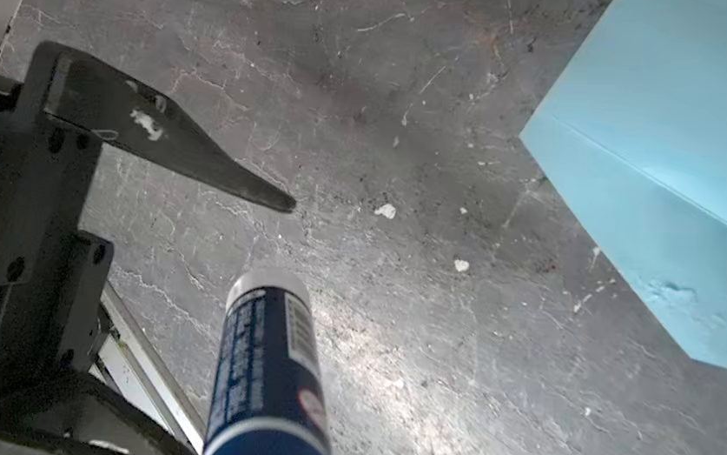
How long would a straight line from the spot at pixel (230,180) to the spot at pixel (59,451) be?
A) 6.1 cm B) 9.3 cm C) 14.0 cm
B)
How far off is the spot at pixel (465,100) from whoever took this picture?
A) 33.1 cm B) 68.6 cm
A)
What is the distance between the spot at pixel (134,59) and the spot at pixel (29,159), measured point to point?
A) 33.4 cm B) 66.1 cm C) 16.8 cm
A)
